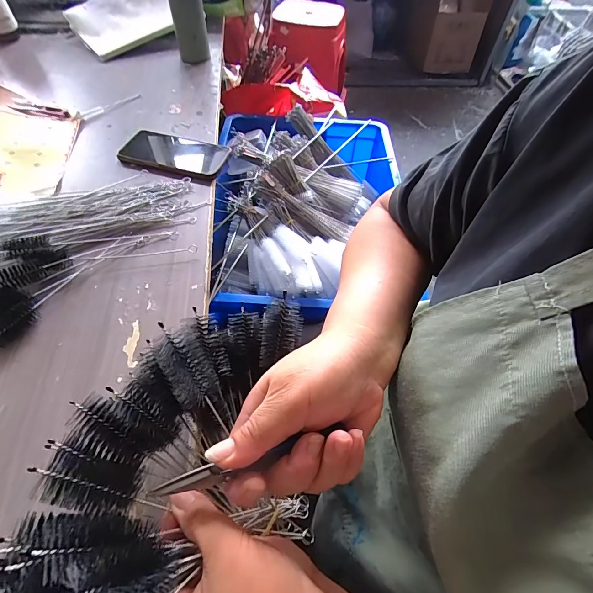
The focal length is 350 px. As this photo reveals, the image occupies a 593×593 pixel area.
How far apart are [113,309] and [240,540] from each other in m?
0.285

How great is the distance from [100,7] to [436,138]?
1669 millimetres

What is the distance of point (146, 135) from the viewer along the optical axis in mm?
555

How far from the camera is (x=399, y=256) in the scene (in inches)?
12.08

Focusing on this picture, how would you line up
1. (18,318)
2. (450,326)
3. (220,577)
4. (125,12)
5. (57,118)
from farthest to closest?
1. (125,12)
2. (57,118)
3. (18,318)
4. (450,326)
5. (220,577)

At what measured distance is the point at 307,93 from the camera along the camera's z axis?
0.921 meters

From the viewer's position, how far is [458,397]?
19.8 centimetres

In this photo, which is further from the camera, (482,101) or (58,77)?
(482,101)

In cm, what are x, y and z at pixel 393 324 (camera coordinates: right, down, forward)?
(7.3, 2.1, 26.1)

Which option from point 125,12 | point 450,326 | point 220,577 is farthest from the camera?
point 125,12

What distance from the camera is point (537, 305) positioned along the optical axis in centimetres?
17.4

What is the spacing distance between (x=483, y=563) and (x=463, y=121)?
226.3 cm

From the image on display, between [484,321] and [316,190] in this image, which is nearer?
[484,321]

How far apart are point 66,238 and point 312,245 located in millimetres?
343

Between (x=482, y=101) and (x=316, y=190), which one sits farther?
(x=482, y=101)

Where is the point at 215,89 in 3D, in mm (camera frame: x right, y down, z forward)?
(-157, -402, 672)

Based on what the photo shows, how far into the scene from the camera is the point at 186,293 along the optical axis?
0.399 meters

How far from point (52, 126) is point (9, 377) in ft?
1.442

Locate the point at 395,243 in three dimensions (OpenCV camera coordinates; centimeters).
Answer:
(9.1, -4.8, 31.7)

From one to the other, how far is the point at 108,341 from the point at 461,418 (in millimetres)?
336

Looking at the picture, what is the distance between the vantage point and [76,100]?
0.625 metres

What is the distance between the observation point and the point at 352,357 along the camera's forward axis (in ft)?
0.701

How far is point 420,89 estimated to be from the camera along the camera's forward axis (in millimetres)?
2096
